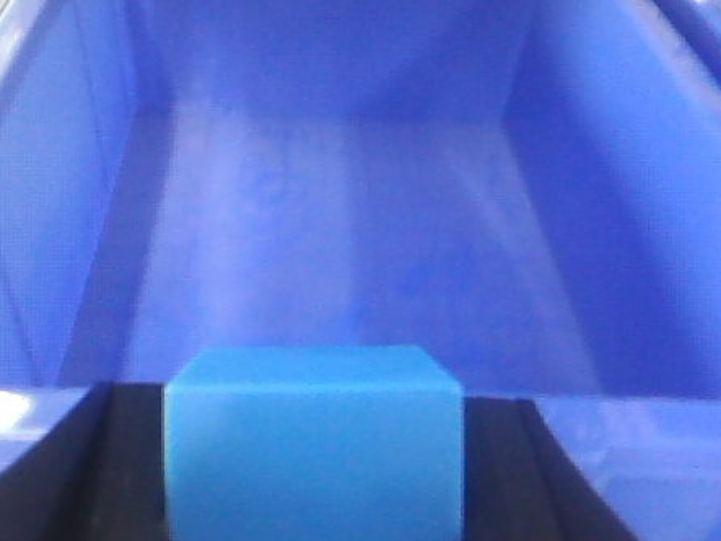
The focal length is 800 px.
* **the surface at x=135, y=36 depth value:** 608 millimeters.
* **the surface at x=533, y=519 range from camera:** 91 millimeters.
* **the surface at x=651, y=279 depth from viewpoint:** 431 millimeters.
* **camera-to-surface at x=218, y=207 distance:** 571 millimeters.
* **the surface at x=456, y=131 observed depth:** 683 millimeters.
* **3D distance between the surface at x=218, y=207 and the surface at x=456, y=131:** 225 millimeters.
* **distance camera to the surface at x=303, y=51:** 634 millimeters.
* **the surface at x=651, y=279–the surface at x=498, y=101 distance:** 291 millimeters.
